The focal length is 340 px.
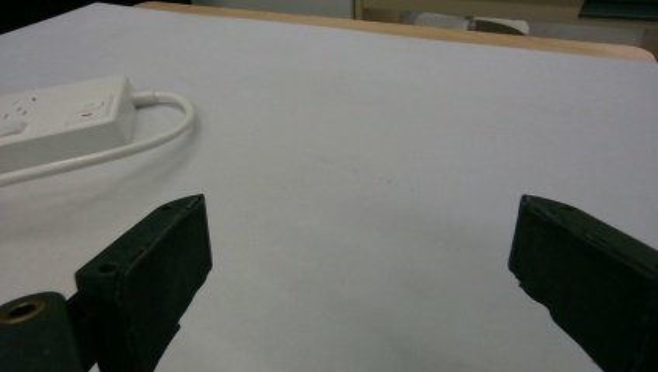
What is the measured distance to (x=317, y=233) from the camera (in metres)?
0.184

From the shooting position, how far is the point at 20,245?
19.2cm

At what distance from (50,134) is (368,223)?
0.230 m

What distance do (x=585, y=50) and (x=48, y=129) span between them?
0.508 meters

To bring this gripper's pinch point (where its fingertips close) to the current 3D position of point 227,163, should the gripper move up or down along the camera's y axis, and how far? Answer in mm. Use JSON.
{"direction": "up", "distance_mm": 25}

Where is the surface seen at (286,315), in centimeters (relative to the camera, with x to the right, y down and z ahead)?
(-1.9, 5.8, 15.2)

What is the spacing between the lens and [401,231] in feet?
0.597

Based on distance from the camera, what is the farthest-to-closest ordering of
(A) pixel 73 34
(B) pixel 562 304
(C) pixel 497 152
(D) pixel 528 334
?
(A) pixel 73 34 → (C) pixel 497 152 → (D) pixel 528 334 → (B) pixel 562 304

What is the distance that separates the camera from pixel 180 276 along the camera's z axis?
7.8cm

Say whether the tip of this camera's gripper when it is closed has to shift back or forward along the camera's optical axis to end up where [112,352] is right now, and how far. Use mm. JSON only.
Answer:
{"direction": "back", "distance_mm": 50}

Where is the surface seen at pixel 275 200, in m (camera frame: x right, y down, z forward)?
(-0.032, 0.008, 0.205)

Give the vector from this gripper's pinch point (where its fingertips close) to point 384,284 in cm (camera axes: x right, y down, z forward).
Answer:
(1.8, 3.8, 4.7)

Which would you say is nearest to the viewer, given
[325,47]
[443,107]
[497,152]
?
[497,152]

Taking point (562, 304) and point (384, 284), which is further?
point (384, 284)

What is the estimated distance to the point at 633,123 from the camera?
23.9 cm

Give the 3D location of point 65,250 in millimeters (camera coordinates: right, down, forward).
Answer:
(-146, 35, 187)

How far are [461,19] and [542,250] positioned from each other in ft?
6.073

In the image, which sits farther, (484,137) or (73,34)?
(73,34)

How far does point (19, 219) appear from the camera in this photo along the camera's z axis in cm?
20.8

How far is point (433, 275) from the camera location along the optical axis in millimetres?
162

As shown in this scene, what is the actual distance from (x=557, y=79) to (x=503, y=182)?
15.5 cm

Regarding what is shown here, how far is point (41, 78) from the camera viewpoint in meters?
0.364

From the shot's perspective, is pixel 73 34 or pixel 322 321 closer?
pixel 322 321

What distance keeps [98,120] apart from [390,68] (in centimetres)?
25.0

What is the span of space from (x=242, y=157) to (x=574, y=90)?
273mm

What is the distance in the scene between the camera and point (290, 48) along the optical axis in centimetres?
37.7

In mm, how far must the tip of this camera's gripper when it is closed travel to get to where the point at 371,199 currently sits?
90
